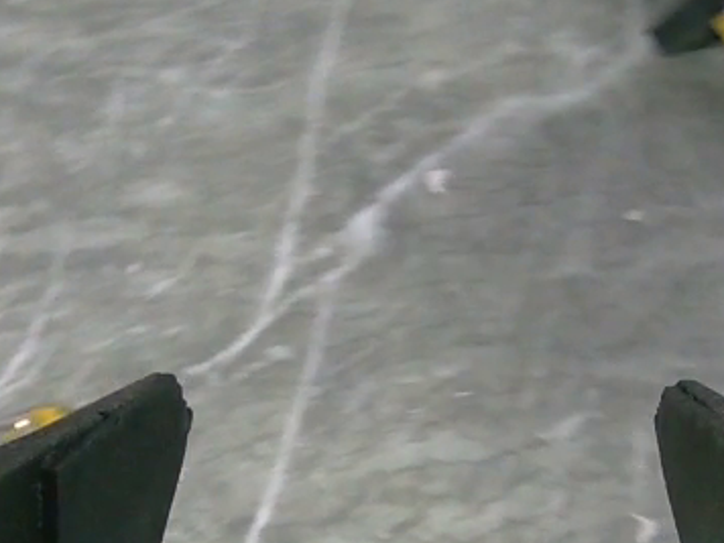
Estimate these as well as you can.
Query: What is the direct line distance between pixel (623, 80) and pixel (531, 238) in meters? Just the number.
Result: 0.076
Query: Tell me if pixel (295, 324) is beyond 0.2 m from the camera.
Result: yes
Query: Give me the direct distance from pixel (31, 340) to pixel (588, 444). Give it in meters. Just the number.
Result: 0.199
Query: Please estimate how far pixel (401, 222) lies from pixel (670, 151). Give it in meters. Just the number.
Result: 0.108
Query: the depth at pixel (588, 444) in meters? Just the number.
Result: 0.273
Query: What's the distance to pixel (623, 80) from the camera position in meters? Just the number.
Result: 0.309
